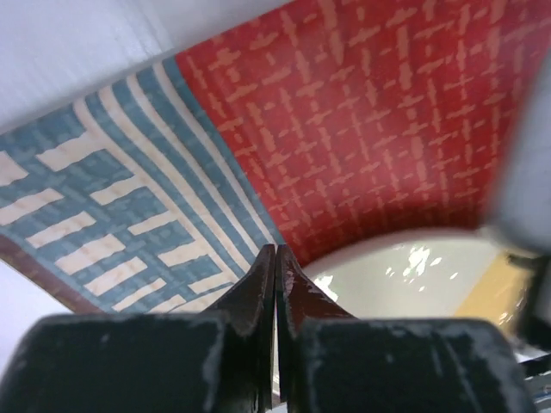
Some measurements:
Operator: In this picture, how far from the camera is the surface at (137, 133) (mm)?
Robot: 131
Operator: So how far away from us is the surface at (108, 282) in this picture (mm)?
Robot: 182
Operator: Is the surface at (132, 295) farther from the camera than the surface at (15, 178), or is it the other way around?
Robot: surface at (132, 295)
